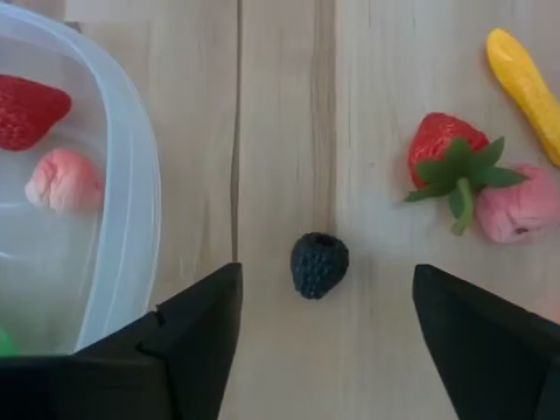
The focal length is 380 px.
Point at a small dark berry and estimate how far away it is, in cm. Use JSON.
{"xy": [319, 265], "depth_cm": 14.5}
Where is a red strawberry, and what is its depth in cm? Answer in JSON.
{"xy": [16, 107], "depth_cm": 14.8}
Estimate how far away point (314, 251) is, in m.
0.146
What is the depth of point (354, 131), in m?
0.166
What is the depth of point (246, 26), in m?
0.174
